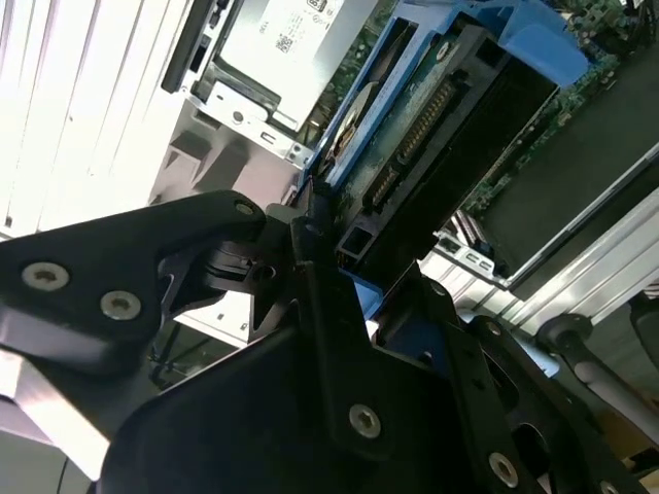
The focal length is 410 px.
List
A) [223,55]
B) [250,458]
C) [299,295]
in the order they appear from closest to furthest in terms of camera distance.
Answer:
[250,458] < [299,295] < [223,55]

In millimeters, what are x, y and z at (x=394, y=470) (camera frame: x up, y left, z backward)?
(-37, -11, -67)

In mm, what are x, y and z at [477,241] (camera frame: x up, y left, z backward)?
(3, -145, -395)

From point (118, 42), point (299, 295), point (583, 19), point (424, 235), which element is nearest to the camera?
point (299, 295)

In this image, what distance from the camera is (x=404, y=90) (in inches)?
5.12

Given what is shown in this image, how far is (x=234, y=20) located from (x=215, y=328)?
49.2cm

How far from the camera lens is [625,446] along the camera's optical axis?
1.837m

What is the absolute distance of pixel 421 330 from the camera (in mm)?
112

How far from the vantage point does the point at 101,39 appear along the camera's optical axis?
43.0 cm

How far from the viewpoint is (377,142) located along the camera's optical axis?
0.435ft

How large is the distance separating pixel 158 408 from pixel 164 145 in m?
0.488

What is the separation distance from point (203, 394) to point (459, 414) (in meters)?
0.049

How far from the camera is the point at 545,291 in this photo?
1.954 ft

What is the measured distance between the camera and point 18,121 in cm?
48.1

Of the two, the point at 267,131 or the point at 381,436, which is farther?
the point at 267,131

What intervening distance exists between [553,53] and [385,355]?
0.078 m

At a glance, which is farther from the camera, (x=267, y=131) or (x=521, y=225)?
(x=521, y=225)

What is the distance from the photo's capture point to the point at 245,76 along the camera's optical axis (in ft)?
0.971

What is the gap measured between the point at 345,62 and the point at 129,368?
410 millimetres

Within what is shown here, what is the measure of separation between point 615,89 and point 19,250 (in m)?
0.499

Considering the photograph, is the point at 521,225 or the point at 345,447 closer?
the point at 345,447

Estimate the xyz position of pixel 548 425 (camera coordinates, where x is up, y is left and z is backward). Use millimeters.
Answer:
(-44, -53, -97)

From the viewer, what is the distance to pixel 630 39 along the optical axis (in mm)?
389
